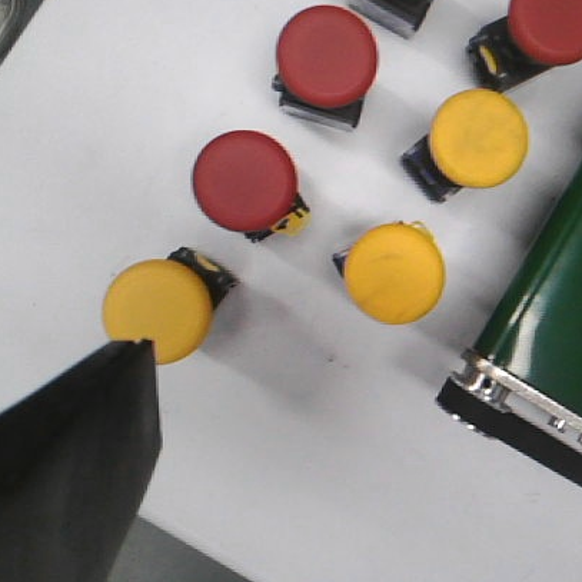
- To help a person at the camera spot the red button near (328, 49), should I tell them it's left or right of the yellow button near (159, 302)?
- Right.
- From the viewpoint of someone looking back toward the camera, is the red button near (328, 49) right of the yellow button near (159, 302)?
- No.
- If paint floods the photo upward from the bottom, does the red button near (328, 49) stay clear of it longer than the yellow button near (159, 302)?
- Yes.
